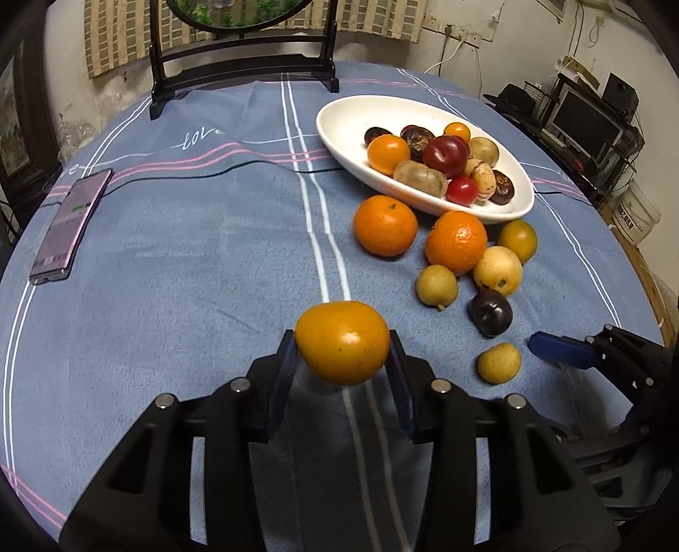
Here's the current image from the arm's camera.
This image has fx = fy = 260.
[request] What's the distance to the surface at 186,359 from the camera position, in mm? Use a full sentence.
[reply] The surface at 186,359 lies at roughly 122 mm from the camera.
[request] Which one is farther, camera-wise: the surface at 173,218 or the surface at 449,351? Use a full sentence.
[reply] Of the surface at 173,218 and the surface at 449,351, the camera is farther from the surface at 173,218.
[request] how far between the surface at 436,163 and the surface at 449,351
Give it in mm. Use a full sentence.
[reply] A string stretched from the surface at 436,163 to the surface at 449,351 would measure 151 mm.
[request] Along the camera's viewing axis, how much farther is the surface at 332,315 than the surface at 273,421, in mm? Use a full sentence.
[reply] Subtracting the depth of the surface at 273,421 from that of the surface at 332,315 gives 33 mm.
